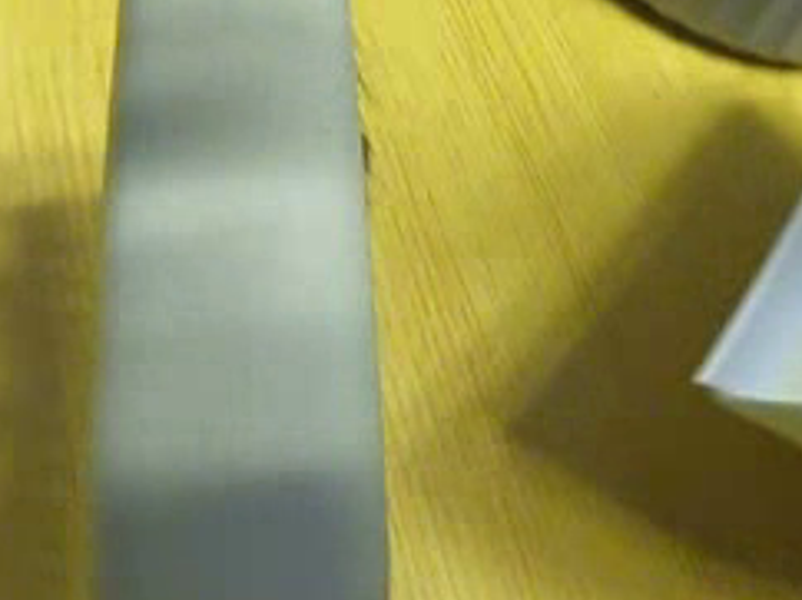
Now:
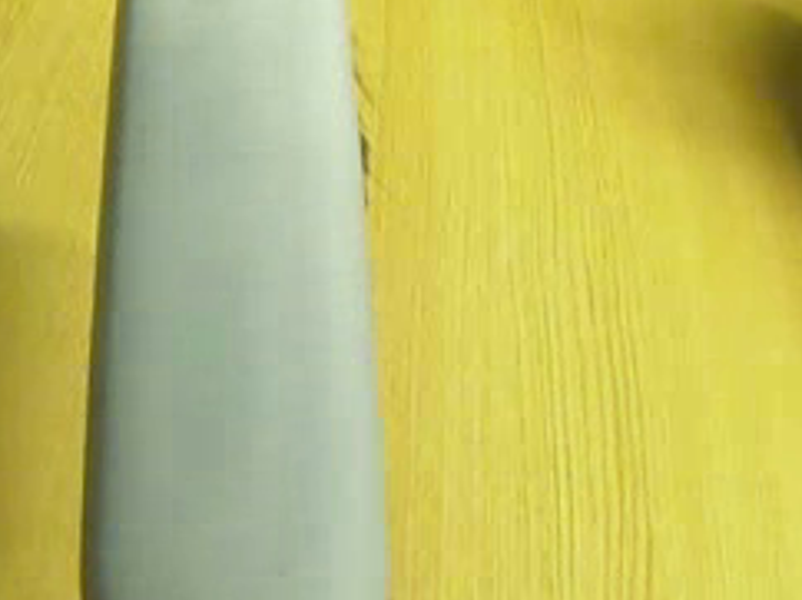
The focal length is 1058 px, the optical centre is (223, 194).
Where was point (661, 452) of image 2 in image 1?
hidden
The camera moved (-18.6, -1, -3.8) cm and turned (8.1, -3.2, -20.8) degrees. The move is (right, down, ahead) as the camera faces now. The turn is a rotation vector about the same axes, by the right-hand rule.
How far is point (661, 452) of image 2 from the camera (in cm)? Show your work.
Same point in image 1: hidden, so can't triangulate
Estimated depth ≈ 33.6 cm
